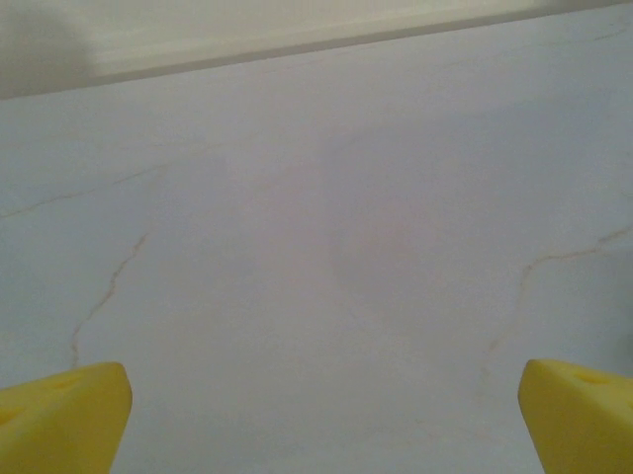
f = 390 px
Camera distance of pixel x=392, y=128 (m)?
0.284 m
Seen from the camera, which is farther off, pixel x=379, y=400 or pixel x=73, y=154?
pixel x=73, y=154
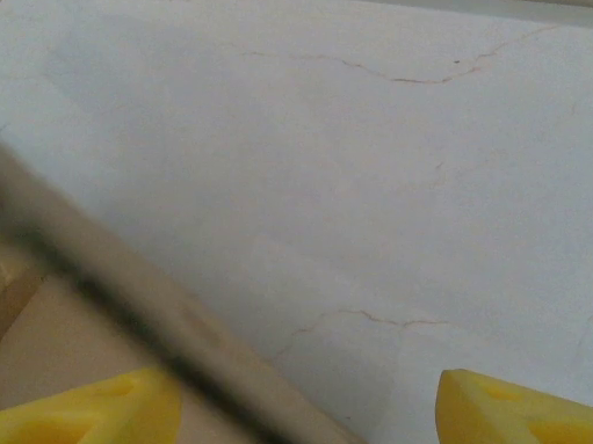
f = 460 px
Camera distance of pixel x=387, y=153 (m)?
0.306 m
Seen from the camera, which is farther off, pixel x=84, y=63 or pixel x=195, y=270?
pixel x=84, y=63
